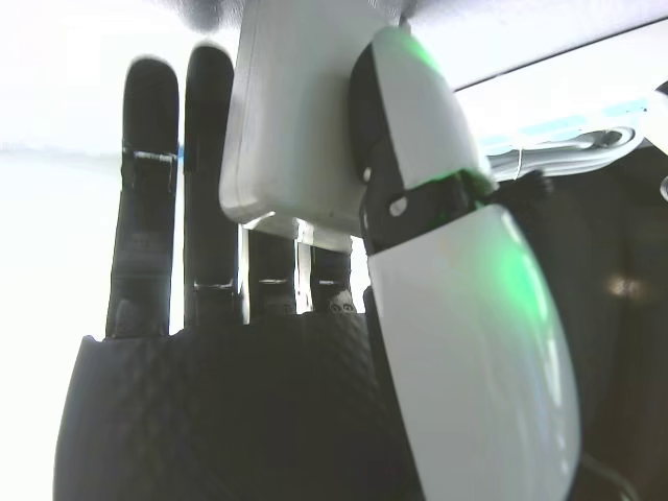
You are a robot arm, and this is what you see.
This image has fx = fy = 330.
<question>Please tell me the depth of the spot at pixel (567, 127) as seen from the camera. Reply in plain English.</question>
<answer>The distance from the camera to the spot at pixel (567, 127) is 0.197 m.</answer>
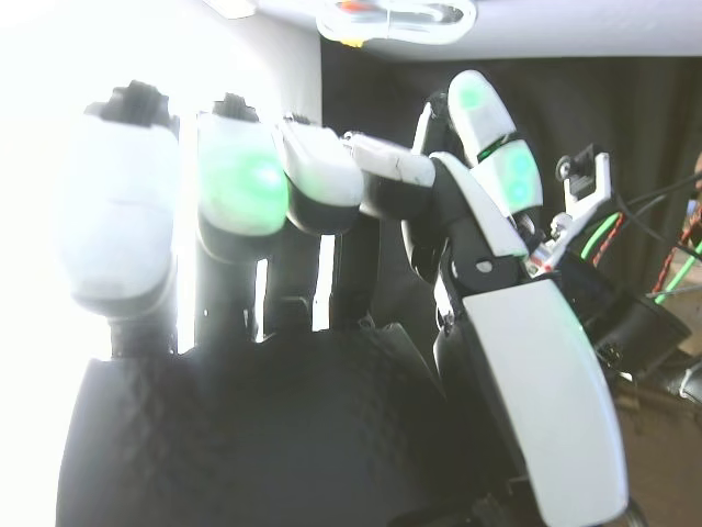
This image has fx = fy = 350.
<question>Please tell me the depth of the spot at pixel (377, 27) as seen from the camera. Reply in plain English.</question>
<answer>The distance from the camera to the spot at pixel (377, 27) is 0.409 m.</answer>
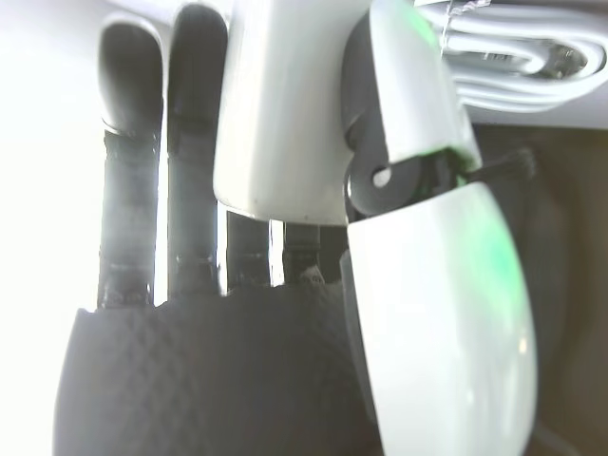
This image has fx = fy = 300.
<question>Please tell me the depth of the spot at pixel (519, 74) as seen from the camera. Reply in plain English.</question>
<answer>The distance from the camera to the spot at pixel (519, 74) is 0.183 m.</answer>
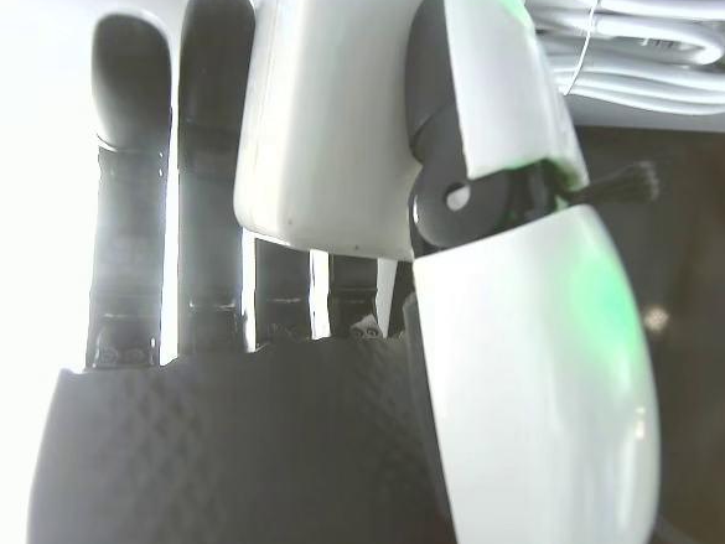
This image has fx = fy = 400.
<question>Please tell me the depth of the spot at pixel (662, 149) as seen from the camera. Reply in plain English.</question>
<answer>The distance from the camera to the spot at pixel (662, 149) is 0.442 m.</answer>
